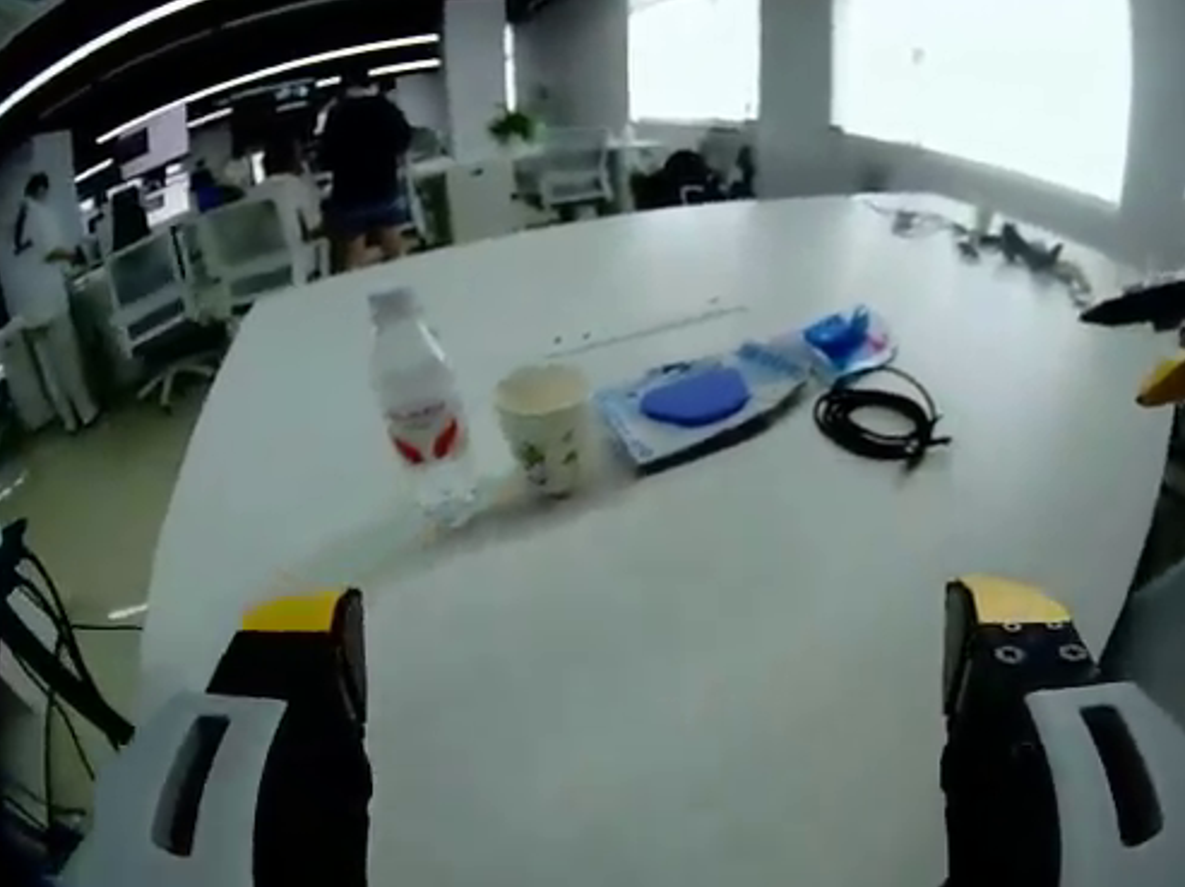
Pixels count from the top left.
<question>If a sheet slid horizontally across the camera's lens and covered the smaller blue packet near x=847, y=340 before the paper cup, which side did it come in from, left or right?</question>
<answer>Right</answer>
<question>If you subtract the horizontal image position of the paper cup from that of the smaller blue packet near x=847, y=340, measured from the left edge, is the result positive?</question>
<answer>Yes</answer>
<question>If two balls were rolled at equal speed straight from the camera, one to the paper cup and one to the smaller blue packet near x=847, y=340, which object would be hit later, the paper cup or the smaller blue packet near x=847, y=340?</question>
<answer>The smaller blue packet</answer>
<question>Would the paper cup need a longer hook than the smaller blue packet near x=847, y=340 to pull it in to the camera?</question>
<answer>No</answer>
